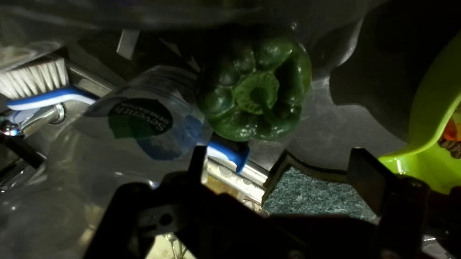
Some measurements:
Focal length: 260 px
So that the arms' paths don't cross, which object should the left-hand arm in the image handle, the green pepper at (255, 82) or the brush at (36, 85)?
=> the brush
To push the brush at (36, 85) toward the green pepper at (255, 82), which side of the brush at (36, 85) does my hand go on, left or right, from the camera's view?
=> left
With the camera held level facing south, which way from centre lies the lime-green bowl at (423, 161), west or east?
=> west
